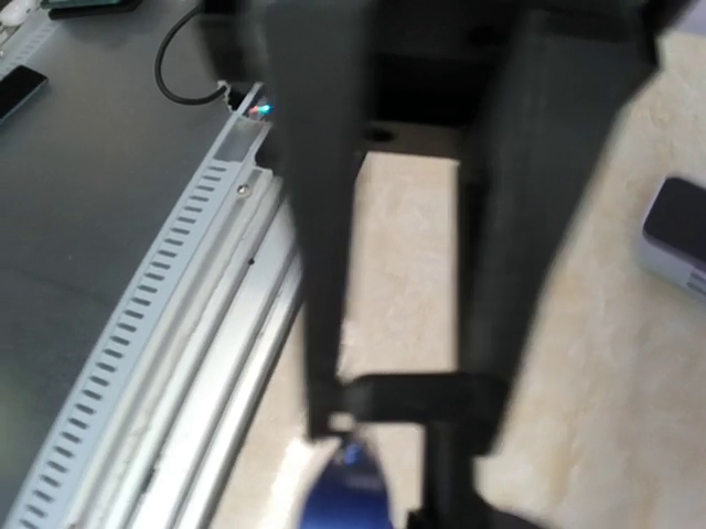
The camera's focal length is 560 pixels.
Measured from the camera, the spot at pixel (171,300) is thirty-nine centimetres away.
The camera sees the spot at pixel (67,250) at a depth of forty-four centimetres.
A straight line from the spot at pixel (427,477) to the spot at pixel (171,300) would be thirty-three centimetres long.
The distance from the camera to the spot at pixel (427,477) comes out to ten centimetres.
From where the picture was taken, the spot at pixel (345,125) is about nine centimetres away.
